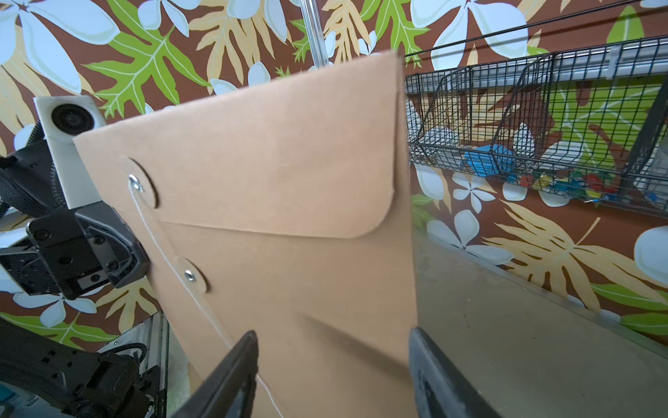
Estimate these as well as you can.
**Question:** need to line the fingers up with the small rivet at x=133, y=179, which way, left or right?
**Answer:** Left.

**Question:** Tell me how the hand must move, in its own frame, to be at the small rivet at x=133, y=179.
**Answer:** 11.1 centimetres to the left, 4.4 centimetres up, 5.9 centimetres forward.

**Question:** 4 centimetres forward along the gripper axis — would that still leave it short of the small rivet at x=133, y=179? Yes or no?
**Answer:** Yes.

